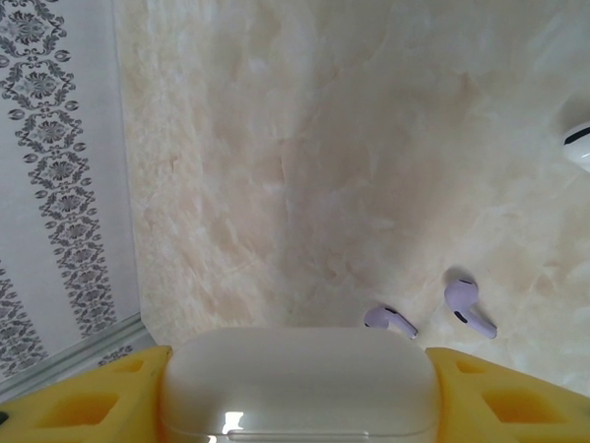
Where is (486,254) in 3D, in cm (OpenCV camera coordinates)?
(9.0, 1.6, 18.1)

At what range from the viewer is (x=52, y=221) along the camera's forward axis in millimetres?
544

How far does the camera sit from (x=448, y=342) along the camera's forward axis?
8.56 inches

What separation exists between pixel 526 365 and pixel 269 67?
220 millimetres

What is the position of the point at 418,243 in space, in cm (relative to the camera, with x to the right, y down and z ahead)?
(6.6, 1.2, 20.8)

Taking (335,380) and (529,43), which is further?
(529,43)

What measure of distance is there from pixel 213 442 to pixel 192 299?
46.4 cm

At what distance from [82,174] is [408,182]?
476 millimetres

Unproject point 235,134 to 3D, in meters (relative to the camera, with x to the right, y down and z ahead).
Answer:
(-0.045, -0.067, 0.299)

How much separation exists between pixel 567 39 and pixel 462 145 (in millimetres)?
53

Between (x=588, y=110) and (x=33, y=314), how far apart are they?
766 mm

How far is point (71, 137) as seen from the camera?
0.477 metres

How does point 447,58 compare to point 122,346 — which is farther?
point 122,346

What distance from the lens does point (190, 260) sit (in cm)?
47.0

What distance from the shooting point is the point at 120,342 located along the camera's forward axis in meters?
0.822

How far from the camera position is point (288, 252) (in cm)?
30.6

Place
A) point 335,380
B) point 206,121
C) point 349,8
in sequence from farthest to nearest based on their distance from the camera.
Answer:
1. point 206,121
2. point 349,8
3. point 335,380

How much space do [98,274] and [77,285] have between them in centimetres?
3.7

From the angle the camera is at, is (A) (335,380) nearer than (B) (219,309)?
Yes

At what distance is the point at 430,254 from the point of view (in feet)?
0.673

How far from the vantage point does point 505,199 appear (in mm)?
165

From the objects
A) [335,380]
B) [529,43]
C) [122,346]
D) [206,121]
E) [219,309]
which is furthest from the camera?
[122,346]

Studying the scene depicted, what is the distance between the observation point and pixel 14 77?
394mm
